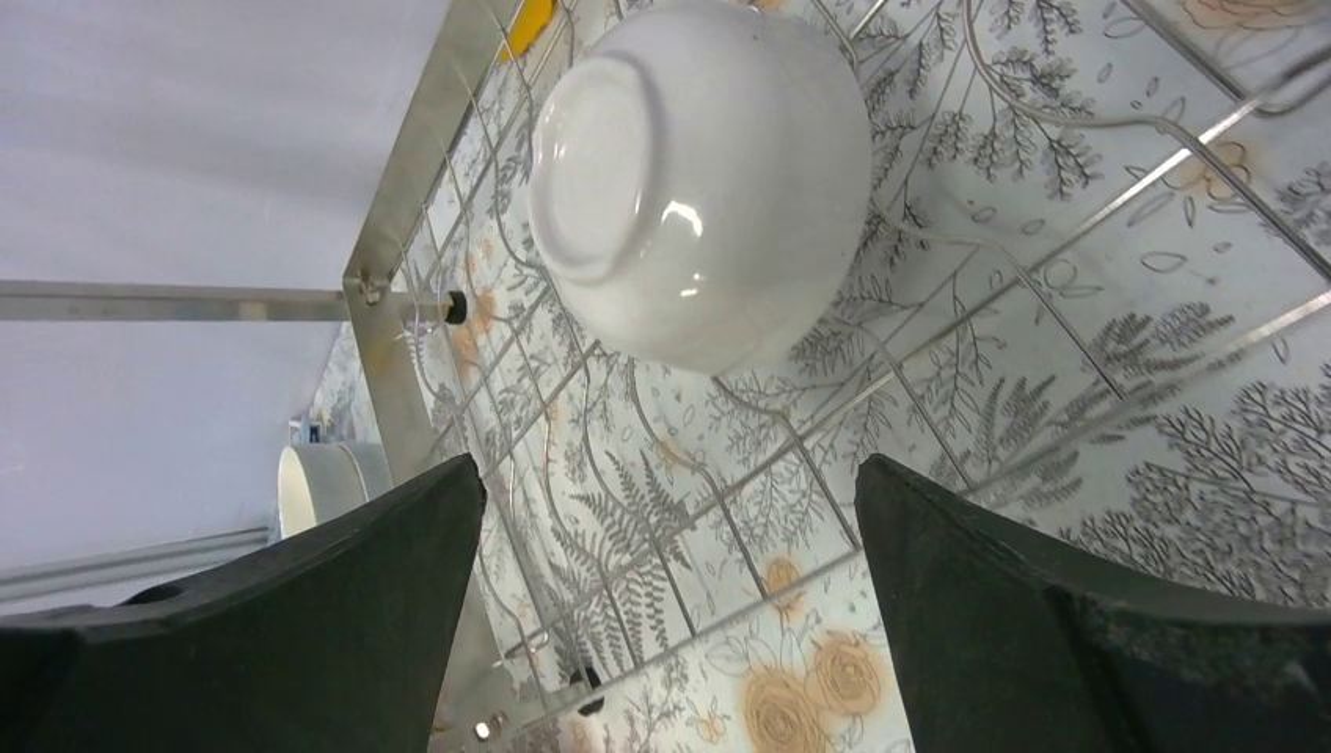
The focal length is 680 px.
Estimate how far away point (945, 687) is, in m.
0.102
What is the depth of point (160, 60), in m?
0.412
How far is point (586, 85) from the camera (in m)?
0.181
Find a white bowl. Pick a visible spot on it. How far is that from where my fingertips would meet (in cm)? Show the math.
Where the fingertips would meet: pixel (668, 468), depth: about 14.9 cm
White bowl: pixel (705, 149), depth: about 15.9 cm
Forward = object depth - fingertip depth = 15.9 - 14.9 = 1.0 cm
Right of the fingertips: about 0.9 cm
Down from the fingertips: about -7.3 cm
Distance = sqrt(forward^2 + right^2 + down^2) = sqrt(1.0^2 + 0.9^2 + (-7.3)^2) = 7.4 cm
